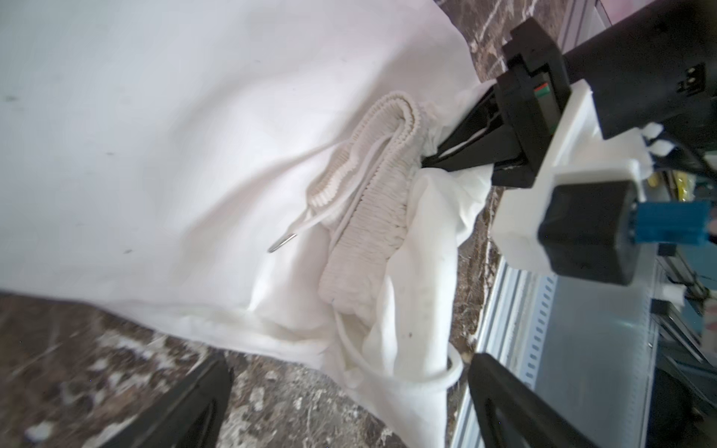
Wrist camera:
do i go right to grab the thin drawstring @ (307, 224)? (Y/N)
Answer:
N
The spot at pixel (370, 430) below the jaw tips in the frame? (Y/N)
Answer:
Y
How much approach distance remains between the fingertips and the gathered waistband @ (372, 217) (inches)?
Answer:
roughly 4.0 inches
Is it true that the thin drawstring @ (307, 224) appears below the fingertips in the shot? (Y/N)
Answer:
N
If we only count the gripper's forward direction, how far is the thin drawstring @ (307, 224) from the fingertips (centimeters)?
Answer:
roughly 9.6 centimeters
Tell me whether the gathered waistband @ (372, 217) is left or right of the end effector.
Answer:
right
